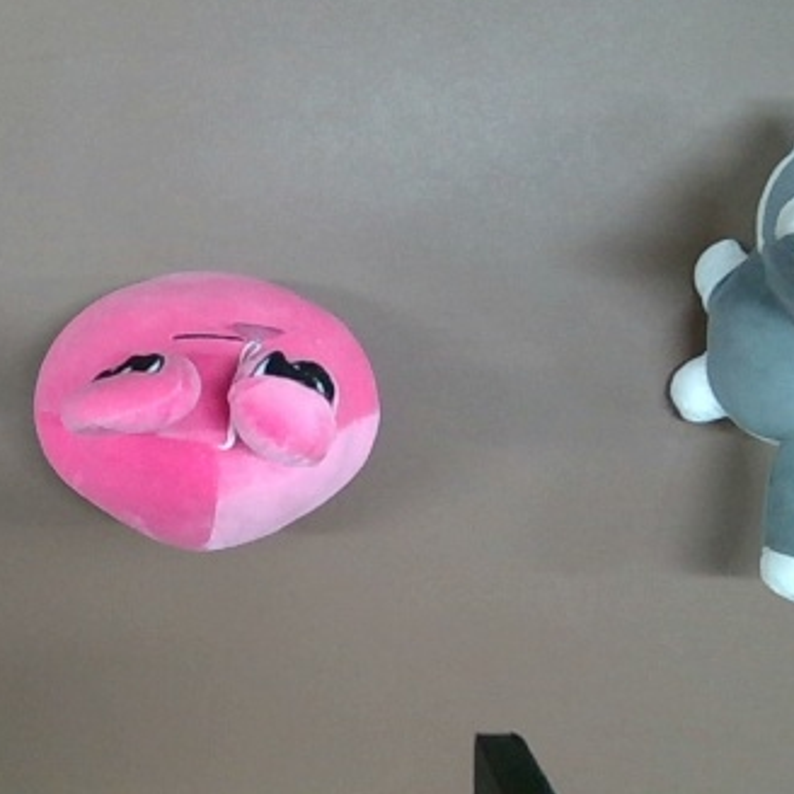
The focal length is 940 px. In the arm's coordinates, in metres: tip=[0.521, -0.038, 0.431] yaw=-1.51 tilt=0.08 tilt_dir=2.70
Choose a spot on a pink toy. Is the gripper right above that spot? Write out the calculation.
Pink toy: at (204, 398)
Spot straight below the gripper: (254, 443)
Gap right in the picture ~ -0.023 m
Gap up in the picture ~ 0.016 m
Picture right, in the arm's axes = (cos(yaw), sin(yaw)) = (cos(-1.51), sin(-1.51)) = (0.061, -0.998)
Picture up, in the arm's axes = (-sin(yaw), cos(yaw)) = (0.998, 0.061)
Move = gap right * picture right + gap up * picture up = -0.023 * (0.061, -0.998) + 0.016 * (0.998, 0.061) = (0.015, 0.024) m
Goal = tip + move = (0.521, -0.038) + (0.015, 0.024) = (0.536, -0.014) m
Distance to move = sqrt(0.015**2 + 0.024**2) = 0.028 m
Lined up (within 0.02 m)? 0.028 >= 0.02, so no
